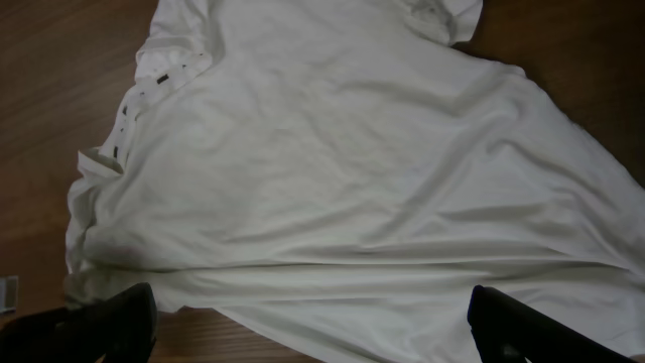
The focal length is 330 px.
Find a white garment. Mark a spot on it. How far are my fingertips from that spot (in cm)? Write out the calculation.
Where the fingertips would meet: pixel (318, 300), depth ~ 9.5 cm
White garment: pixel (339, 172), depth ~ 33.3 cm
Ahead = object depth - fingertip depth = 33.3 - 9.5 = 23.8 cm
Right of the fingertips ~ 2.0 cm
Down from the fingertips ~ -4.3 cm
Distance = sqrt(ahead**2 + right**2 + down**2) = sqrt(23.8**2 + 2.0**2 + (-4.3)**2) = 24.3 cm
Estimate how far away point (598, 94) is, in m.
0.27
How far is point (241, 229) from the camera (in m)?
0.37
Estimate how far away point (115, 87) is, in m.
0.36
